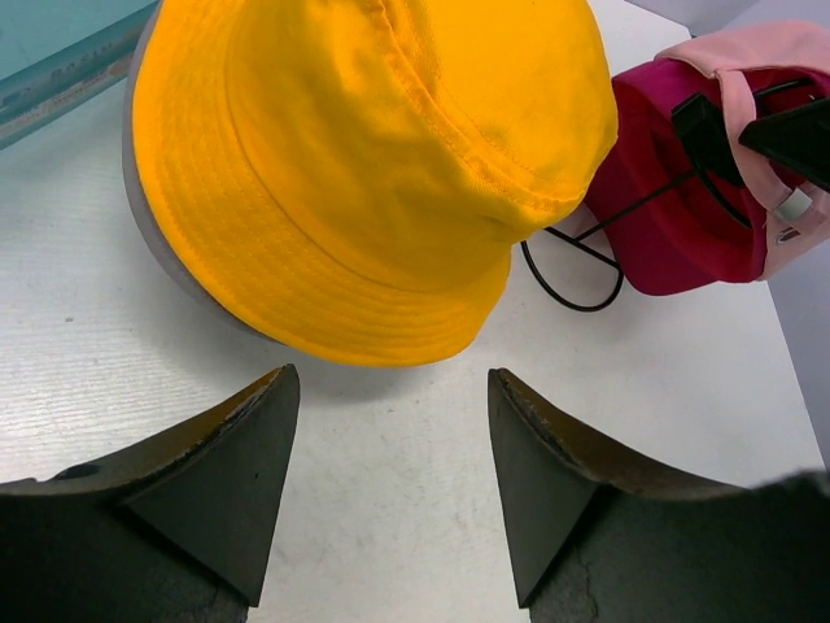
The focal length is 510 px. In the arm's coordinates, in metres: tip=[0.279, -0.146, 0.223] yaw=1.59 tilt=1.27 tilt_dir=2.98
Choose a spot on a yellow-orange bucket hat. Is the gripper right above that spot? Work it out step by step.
Yellow-orange bucket hat: at (346, 158)
Where the gripper would land: (245, 437)
Gap right in the picture ≈ -0.013 m, ignoring height (the point only appears right of the landing spot because of the viewpoint)
Gap up in the picture ≈ 0.080 m
Picture right, in the arm's axes = (cos(yaw), sin(yaw)) = (cos(1.59), sin(1.59)) = (-0.019, 1.000)
Picture up, in the arm's axes = (-sin(yaw), cos(yaw)) = (-1.000, -0.019)
Move = gap right · picture right + gap up · picture up = -0.013 · (-0.019, 1.000) + 0.080 · (-1.000, -0.019) = (-0.080, -0.015) m
Goal = tip + move = (0.279, -0.146) + (-0.080, -0.015) = (0.199, -0.161) m
Distance to move = √((-0.080)² + (-0.015)²) = 0.081 m
Lined up (within 0.02 m)? 0.081 ≥ 0.02, so no
